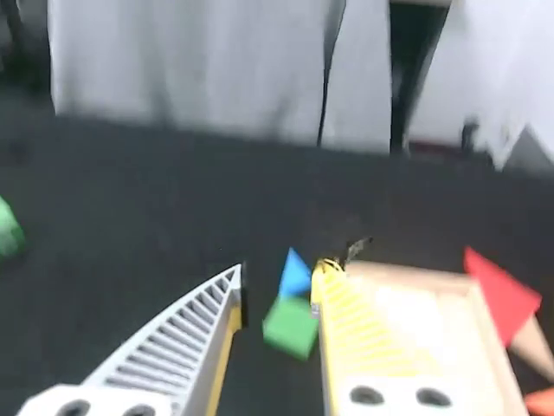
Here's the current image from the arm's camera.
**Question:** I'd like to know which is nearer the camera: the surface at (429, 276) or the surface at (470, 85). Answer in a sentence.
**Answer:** I'd say the surface at (429, 276).

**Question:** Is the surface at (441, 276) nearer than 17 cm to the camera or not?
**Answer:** No

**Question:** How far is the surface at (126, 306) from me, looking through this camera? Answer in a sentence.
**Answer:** Its depth is about 30.9 cm.

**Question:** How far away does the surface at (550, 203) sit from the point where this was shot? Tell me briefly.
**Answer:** Somewhere near 42.7 cm.

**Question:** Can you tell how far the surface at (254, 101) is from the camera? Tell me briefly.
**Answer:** 57.9 cm.

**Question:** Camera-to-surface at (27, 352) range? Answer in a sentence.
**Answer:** It's 27.9 cm away.

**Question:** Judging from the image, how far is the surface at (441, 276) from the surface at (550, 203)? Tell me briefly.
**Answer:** About 18.6 cm.

